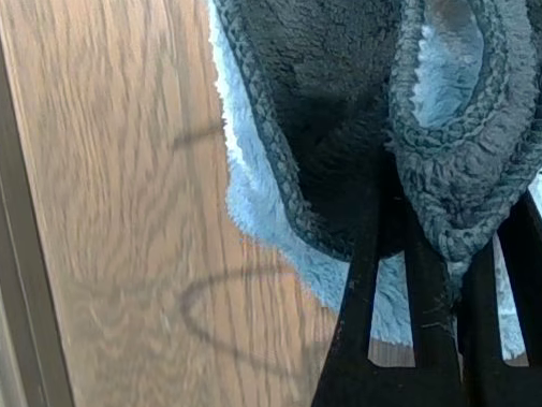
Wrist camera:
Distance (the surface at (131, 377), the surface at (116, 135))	21.1 cm
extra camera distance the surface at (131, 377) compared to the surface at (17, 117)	8.2 cm
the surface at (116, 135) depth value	51.8 cm
